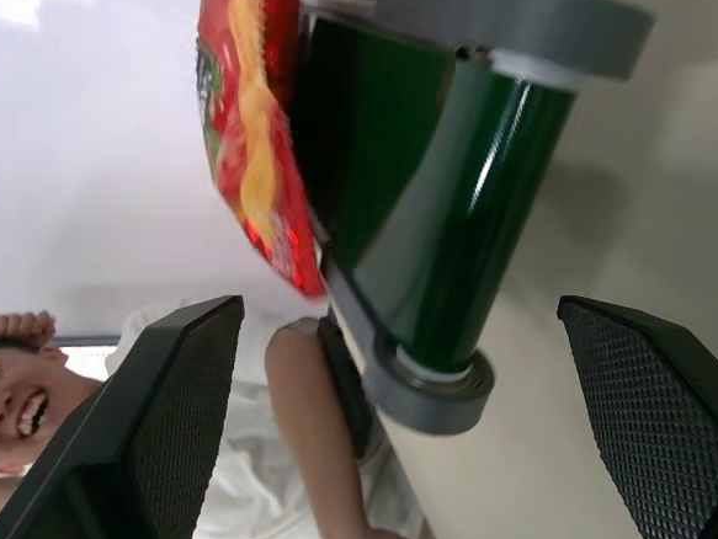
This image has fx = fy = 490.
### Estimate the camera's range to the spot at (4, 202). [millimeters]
837 mm.

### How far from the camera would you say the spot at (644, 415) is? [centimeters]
7.5 cm.

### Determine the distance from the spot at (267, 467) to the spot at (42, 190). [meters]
0.617 m.

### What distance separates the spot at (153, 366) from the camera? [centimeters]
6.8 cm.

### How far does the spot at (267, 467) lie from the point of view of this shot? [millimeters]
656 mm.

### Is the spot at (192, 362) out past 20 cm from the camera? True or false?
False.

